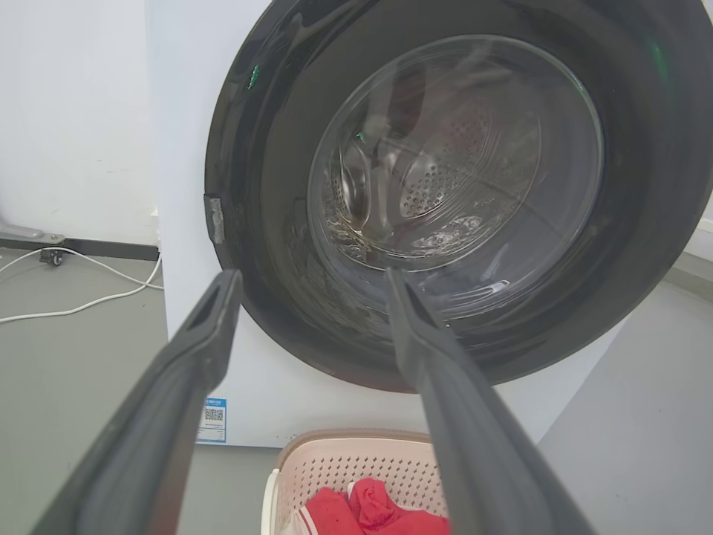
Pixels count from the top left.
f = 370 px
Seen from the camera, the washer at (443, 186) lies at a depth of 44.8 cm.
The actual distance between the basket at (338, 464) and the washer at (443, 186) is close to 42.2 cm.
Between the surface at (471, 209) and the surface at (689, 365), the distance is 104.4 cm.
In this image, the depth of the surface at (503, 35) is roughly 31.4 cm.
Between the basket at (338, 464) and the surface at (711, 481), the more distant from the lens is the surface at (711, 481).
